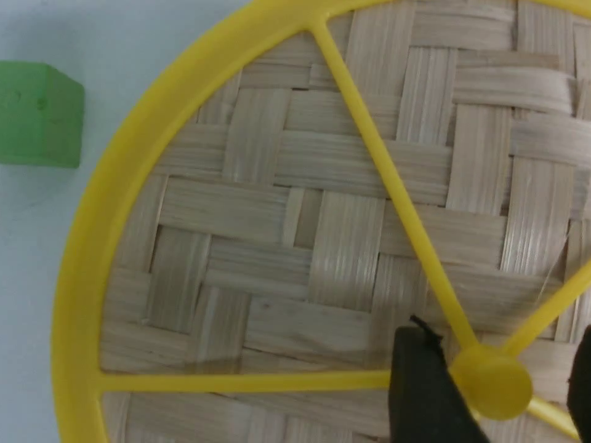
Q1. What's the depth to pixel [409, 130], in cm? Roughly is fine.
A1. 14

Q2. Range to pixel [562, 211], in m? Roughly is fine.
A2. 0.13

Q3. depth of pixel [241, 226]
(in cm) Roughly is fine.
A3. 14

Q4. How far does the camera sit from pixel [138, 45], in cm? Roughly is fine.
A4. 23

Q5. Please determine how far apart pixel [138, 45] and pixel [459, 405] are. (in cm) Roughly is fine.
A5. 20

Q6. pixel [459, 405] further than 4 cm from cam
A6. yes

